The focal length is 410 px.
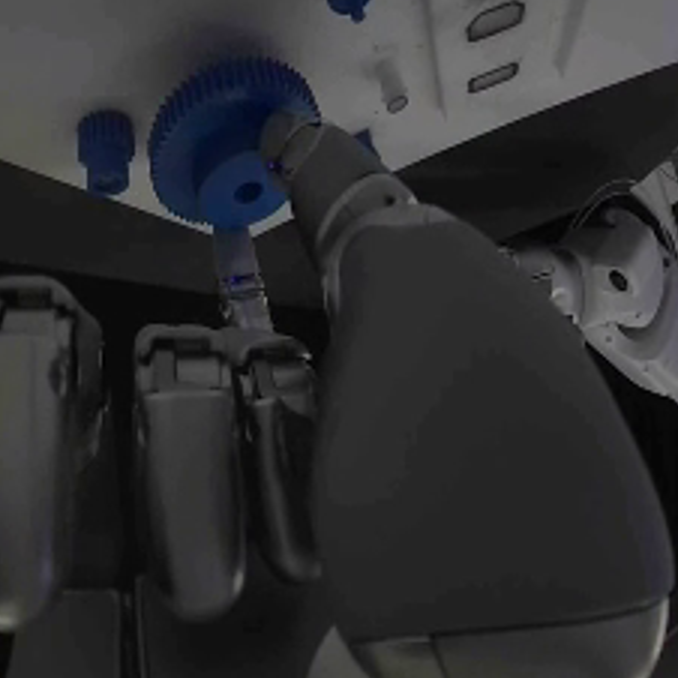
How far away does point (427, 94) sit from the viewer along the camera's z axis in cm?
17.9

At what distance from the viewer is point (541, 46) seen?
5.83 inches

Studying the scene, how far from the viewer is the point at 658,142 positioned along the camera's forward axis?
0.34 meters

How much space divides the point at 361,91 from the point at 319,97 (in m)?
0.02

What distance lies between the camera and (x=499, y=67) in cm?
15.5

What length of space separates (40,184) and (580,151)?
0.41m

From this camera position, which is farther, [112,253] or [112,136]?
[112,253]

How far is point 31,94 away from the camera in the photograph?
10.1cm

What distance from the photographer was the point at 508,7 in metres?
0.12

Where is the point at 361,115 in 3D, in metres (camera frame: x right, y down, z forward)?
(0.011, -0.087, 0.183)

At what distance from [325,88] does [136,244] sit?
0.537 feet

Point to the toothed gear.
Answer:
(232,142)

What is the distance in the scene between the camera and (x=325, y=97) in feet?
0.53

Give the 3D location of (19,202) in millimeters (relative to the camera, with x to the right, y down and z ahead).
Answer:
(-156, -49, 154)

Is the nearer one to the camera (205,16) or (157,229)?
(205,16)

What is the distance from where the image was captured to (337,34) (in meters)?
0.13

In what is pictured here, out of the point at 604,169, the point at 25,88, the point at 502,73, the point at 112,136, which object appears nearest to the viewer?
the point at 25,88

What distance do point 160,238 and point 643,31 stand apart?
306 mm
